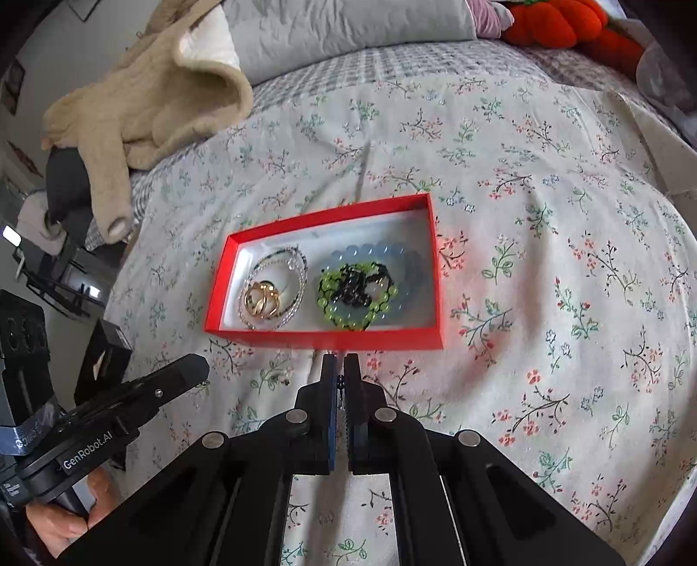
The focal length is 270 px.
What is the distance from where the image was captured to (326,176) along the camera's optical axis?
32.5cm

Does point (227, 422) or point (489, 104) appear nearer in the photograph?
point (227, 422)

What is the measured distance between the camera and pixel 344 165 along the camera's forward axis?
1.080ft

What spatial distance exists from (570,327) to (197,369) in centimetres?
25.7

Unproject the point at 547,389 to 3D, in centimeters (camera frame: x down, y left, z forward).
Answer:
(7.0, -13.6, 13.6)

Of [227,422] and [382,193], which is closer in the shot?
[227,422]

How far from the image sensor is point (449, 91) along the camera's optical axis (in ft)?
0.919

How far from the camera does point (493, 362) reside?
0.155 m

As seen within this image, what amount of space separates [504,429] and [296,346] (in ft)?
0.552

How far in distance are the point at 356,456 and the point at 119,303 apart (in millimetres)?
545

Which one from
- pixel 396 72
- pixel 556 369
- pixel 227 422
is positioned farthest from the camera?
pixel 396 72

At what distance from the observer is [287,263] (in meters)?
0.216

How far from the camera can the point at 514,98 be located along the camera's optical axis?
24.8 cm

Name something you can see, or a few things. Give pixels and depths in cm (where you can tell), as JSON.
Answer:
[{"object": "earring", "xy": [279, 381], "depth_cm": 21.3}, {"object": "beige knitted garment", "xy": [152, 94]}, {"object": "orange plush pumpkin", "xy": [564, 19]}, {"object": "small silver ring", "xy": [339, 383]}, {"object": "red box", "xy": [323, 338]}]

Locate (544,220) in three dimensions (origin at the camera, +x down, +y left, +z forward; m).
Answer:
(-0.055, -0.167, 0.181)

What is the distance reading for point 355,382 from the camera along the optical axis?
0.318 feet

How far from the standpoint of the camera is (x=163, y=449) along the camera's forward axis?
0.208 m

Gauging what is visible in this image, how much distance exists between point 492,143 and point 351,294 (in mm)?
272
